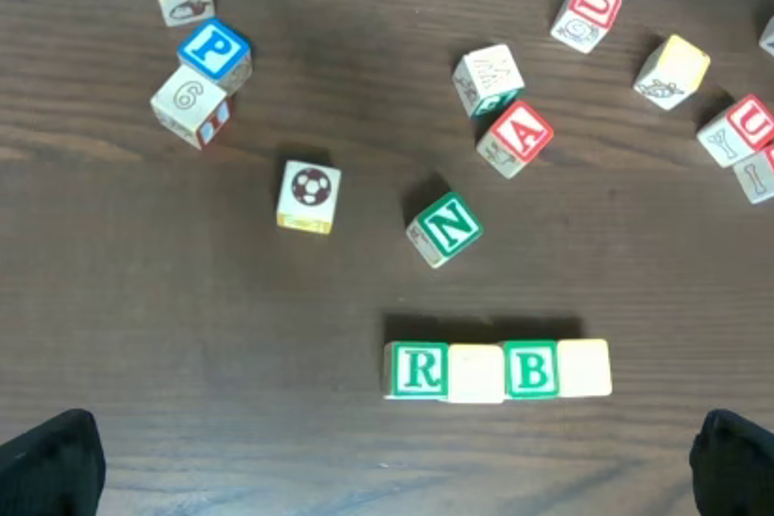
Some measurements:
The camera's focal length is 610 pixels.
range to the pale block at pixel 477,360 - 32 centimeters
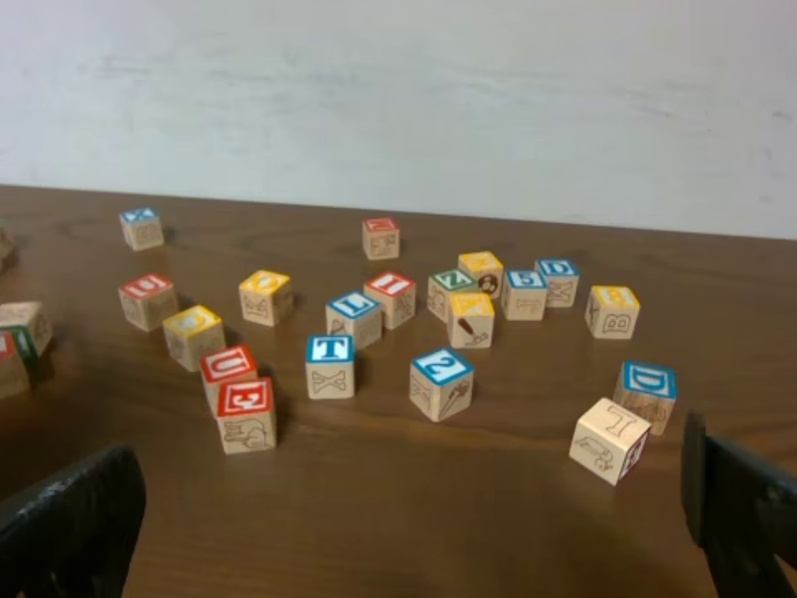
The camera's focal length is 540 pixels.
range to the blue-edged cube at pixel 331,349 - 35 centimeters
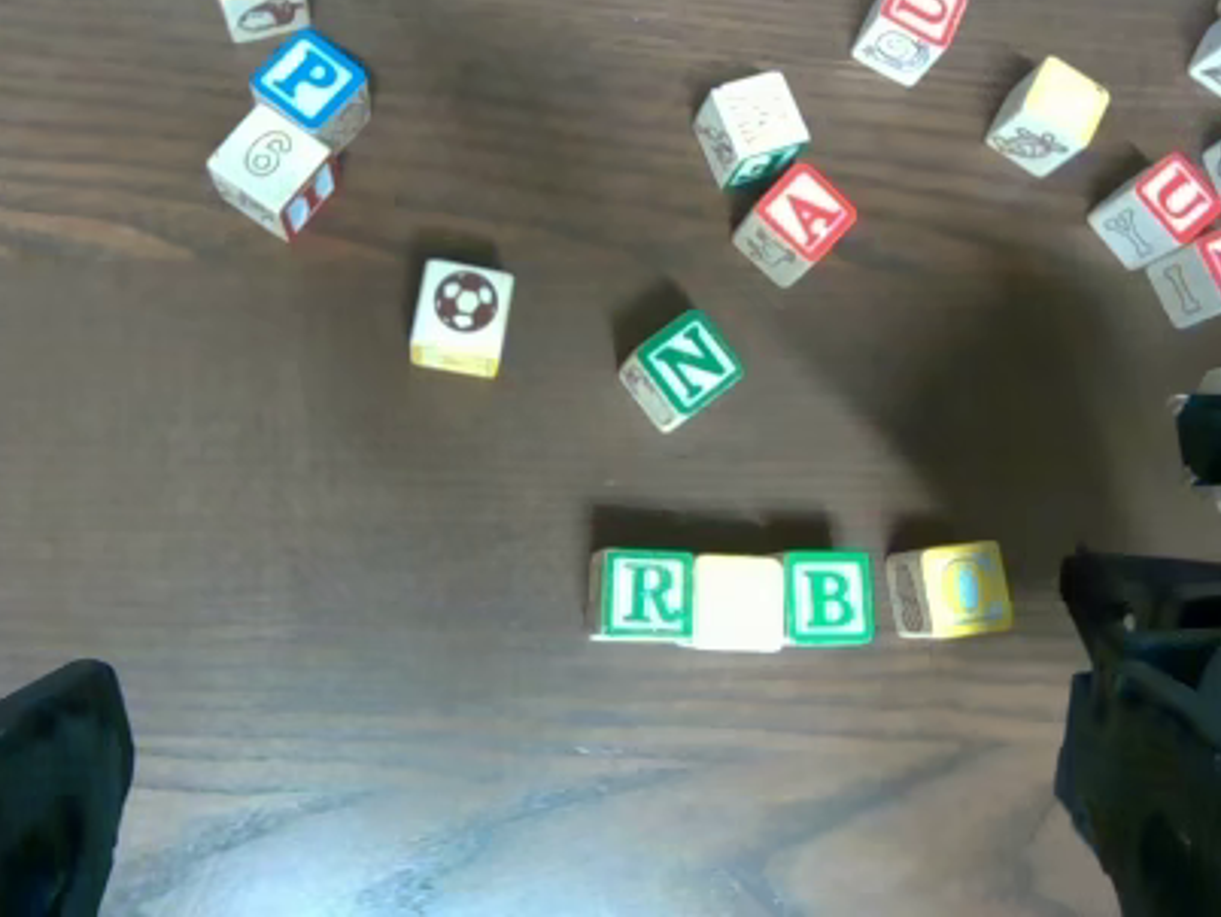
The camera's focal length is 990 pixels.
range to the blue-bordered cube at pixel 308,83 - 34 centimeters
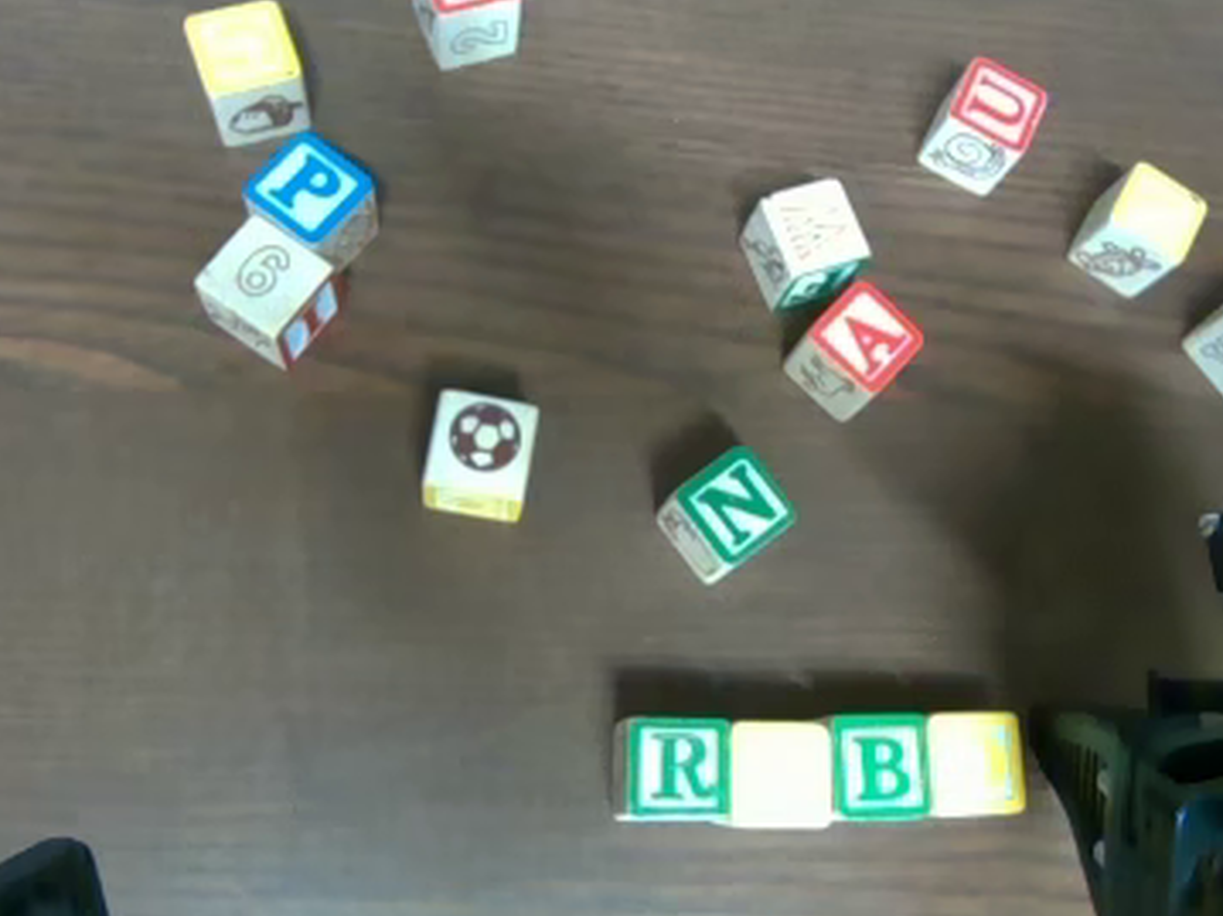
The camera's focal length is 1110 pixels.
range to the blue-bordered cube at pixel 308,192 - 34 centimeters
